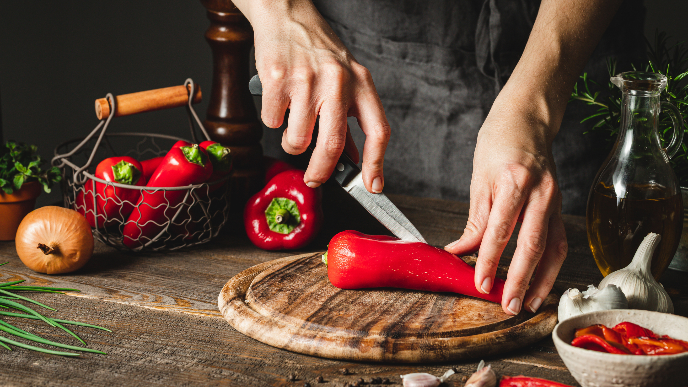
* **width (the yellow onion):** 3.0 inches
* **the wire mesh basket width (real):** 7.9 inches
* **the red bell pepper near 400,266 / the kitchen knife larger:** the kitchen knife
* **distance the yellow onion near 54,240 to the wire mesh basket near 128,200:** 4.2 inches
